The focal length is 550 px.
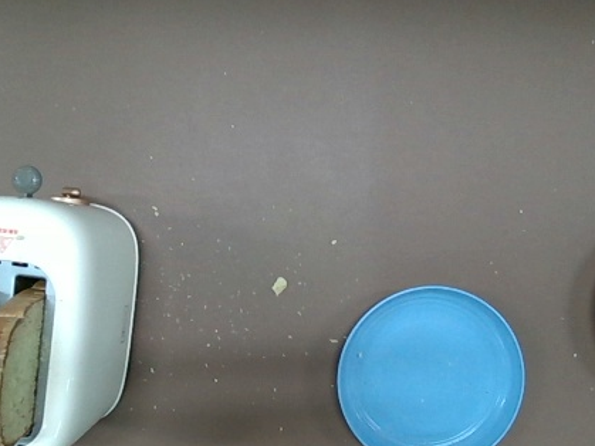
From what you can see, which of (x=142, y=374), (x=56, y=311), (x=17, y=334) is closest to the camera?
(x=17, y=334)

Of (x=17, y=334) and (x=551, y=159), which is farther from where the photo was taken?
(x=551, y=159)

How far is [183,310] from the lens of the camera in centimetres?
59.2

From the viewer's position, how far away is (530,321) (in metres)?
0.60

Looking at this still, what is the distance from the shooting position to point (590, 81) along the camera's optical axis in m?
0.61

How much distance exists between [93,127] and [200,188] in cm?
13.4

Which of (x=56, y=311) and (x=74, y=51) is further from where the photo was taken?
(x=74, y=51)

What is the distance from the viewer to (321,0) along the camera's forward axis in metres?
0.60

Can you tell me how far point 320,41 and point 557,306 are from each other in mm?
386

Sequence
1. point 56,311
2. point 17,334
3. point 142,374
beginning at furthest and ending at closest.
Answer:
1. point 142,374
2. point 56,311
3. point 17,334

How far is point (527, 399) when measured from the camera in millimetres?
600

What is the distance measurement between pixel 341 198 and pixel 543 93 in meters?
0.25

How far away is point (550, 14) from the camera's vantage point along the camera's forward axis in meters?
0.61

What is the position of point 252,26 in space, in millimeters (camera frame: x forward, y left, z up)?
(601, 49, 211)

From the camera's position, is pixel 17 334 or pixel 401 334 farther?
pixel 401 334

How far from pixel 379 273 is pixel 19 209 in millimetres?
359

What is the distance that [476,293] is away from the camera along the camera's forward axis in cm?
60.1

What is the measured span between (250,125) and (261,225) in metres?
0.11

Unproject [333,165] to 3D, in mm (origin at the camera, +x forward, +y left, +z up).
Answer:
(600, -38, 61)

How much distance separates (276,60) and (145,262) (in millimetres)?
259

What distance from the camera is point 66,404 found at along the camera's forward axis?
431mm

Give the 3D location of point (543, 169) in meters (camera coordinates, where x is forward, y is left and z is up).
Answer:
(0.606, -0.266, 0.057)

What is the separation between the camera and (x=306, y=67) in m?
0.60
